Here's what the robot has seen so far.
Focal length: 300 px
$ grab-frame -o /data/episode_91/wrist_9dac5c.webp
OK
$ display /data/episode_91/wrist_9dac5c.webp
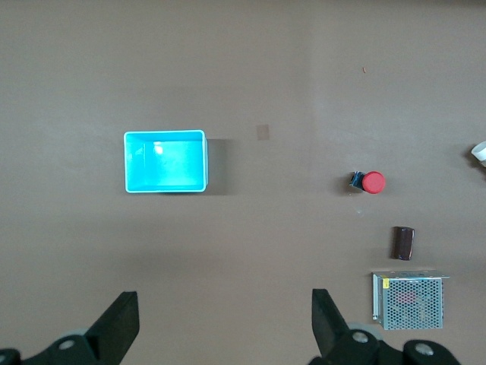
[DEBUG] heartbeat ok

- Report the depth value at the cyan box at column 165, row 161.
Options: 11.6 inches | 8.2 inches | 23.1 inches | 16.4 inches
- 23.1 inches
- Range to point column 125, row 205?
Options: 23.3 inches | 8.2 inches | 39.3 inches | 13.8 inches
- 23.3 inches
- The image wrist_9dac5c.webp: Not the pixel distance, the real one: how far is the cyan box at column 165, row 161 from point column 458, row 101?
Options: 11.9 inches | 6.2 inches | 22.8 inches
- 22.8 inches
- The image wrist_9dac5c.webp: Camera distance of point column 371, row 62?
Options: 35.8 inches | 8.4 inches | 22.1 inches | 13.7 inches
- 22.1 inches
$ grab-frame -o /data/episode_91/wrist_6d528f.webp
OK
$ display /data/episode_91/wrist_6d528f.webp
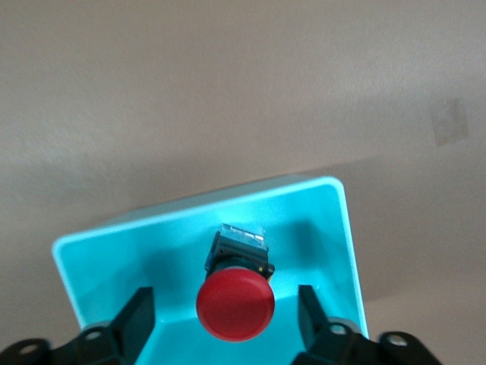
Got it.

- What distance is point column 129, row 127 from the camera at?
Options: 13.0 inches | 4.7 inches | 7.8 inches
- 7.8 inches
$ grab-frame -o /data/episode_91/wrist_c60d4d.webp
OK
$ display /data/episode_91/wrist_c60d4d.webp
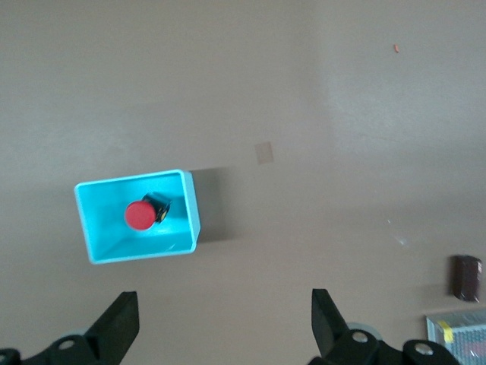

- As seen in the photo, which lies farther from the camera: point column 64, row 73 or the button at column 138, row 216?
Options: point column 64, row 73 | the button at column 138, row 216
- point column 64, row 73
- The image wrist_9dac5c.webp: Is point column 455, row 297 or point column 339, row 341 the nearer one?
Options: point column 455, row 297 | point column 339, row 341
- point column 339, row 341
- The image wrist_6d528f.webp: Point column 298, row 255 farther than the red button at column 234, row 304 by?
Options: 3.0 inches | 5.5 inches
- 3.0 inches
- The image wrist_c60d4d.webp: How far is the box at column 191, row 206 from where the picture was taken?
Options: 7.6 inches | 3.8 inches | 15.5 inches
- 15.5 inches
